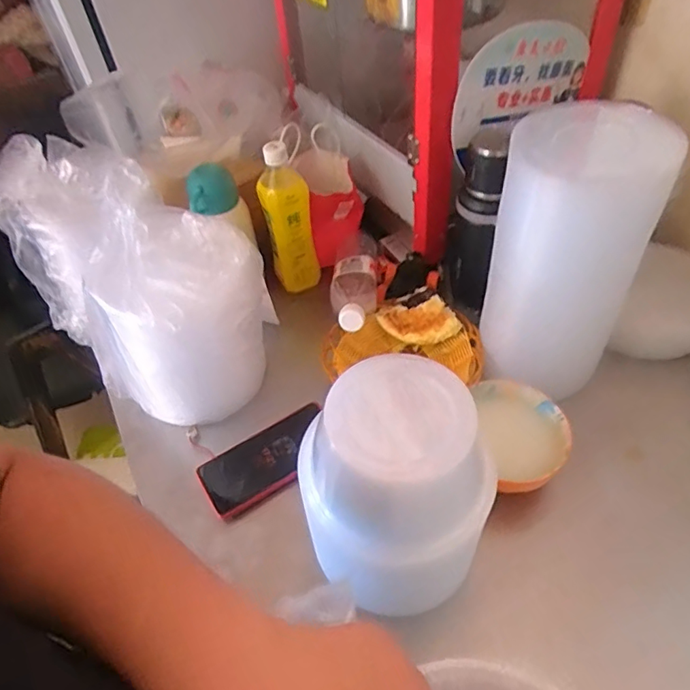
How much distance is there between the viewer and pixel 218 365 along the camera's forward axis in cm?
60.0

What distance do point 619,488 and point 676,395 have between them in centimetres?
15.0

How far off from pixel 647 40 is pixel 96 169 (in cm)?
72.8

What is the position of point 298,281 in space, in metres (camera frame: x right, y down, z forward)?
(-0.075, -0.103, 0.842)

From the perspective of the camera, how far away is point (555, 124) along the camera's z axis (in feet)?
1.648

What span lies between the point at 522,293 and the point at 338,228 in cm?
37.0

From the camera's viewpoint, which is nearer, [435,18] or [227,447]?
[435,18]

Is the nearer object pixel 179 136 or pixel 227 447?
pixel 227 447

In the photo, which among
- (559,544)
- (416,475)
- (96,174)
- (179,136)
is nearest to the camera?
(416,475)

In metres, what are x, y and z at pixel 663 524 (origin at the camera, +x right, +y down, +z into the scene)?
(0.347, 0.196, 0.569)

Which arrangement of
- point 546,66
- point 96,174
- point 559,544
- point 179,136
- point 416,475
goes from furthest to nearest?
point 179,136
point 546,66
point 559,544
point 96,174
point 416,475

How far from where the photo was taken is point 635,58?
73.1cm

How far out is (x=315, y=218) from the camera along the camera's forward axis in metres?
0.839

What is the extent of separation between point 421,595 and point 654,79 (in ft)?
2.430

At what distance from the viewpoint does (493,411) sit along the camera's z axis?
0.595 m

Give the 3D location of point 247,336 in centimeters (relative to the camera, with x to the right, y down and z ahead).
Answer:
(-11.5, -1.0, 61.5)

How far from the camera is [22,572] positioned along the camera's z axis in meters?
0.254

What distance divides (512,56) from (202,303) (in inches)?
19.01

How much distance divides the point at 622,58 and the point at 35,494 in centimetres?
88.5

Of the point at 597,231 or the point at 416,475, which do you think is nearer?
the point at 416,475

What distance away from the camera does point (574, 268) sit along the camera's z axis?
1.834ft

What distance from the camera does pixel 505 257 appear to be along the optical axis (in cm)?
58.9

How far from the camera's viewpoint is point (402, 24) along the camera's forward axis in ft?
2.519
